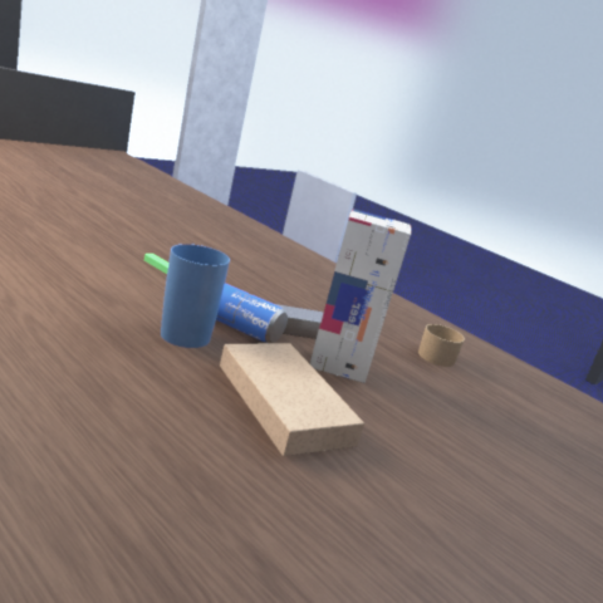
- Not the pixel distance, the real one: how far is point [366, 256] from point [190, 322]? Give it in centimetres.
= 23.4
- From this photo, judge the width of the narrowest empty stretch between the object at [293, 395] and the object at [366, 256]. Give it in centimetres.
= 3.0
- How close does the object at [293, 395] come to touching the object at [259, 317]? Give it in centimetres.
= 4.1
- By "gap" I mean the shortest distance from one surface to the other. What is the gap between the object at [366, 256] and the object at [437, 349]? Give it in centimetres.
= 11.8
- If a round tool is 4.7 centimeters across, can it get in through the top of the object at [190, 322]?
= Yes.
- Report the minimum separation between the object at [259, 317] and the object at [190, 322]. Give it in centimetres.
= 2.5
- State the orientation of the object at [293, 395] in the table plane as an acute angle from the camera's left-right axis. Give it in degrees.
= 62
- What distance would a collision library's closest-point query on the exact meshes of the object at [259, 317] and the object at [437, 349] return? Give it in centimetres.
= 22.1
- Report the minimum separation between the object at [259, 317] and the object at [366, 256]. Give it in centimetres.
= 4.9
